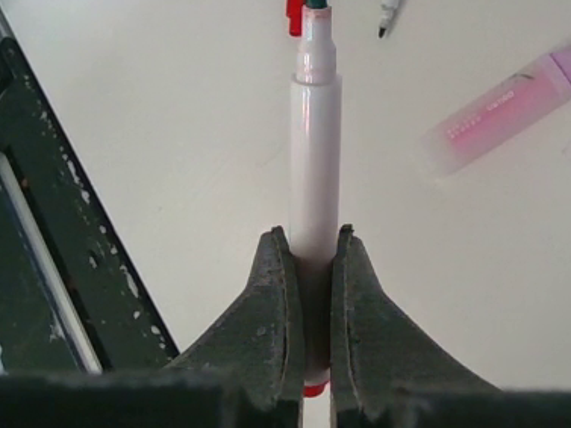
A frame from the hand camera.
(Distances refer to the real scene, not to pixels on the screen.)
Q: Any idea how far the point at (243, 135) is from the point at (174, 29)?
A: Estimated: 10.0 cm.
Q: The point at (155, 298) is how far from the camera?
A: I'd estimate 40.3 cm.
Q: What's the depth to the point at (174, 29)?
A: The camera is 43.2 cm from the point at (174, 29).
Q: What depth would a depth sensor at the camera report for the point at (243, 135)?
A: Around 38.8 cm.
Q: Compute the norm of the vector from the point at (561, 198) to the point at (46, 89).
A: Around 37.4 cm.
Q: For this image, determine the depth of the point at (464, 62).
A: The depth is 32.2 cm.
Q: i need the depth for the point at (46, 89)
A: Roughly 49.1 cm.
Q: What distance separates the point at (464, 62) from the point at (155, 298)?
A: Around 22.6 cm.
